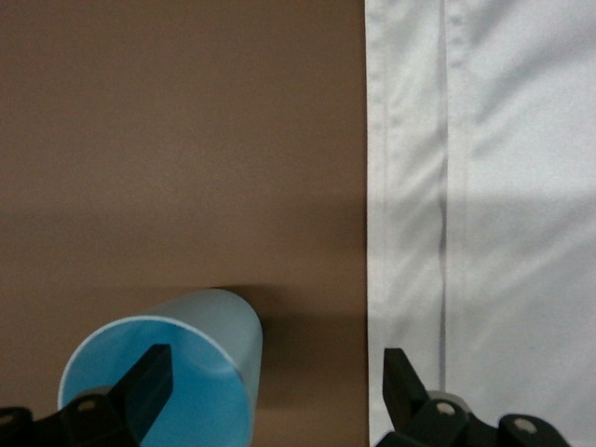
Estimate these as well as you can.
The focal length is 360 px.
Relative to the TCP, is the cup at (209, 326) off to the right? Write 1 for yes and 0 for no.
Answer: 0
